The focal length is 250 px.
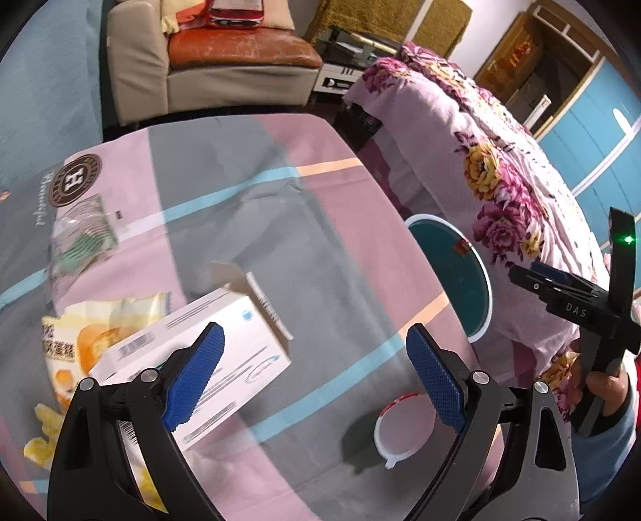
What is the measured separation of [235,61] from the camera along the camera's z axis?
2.194 feet

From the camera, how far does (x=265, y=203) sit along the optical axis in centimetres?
23.7

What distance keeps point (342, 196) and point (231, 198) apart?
0.12 metres

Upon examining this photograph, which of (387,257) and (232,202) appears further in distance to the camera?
(387,257)

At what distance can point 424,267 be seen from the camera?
0.883ft

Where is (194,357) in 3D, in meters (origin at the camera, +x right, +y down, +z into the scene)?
(-0.046, 0.037, 0.082)

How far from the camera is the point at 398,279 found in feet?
0.81

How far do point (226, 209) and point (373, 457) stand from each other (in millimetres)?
266

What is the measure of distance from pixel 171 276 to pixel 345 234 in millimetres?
171

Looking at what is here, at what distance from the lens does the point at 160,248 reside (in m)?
0.18

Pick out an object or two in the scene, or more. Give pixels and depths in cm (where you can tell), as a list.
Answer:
- yellow snack bag (92, 336)
- white carton (242, 339): 15.1 cm
- bin (460, 280): 44.4 cm
- clear wrapper (81, 237)
- white ring-shaped lid (400, 429)

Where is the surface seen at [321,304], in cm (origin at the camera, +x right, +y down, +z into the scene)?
(0.7, 3.8, 21.0)

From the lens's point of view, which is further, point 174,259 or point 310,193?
point 310,193

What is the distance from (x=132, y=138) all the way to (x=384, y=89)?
620 mm

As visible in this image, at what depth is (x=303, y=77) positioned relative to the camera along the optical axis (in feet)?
2.83

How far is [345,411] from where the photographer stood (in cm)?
17.4

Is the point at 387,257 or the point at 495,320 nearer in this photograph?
the point at 387,257

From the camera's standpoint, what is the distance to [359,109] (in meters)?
0.65
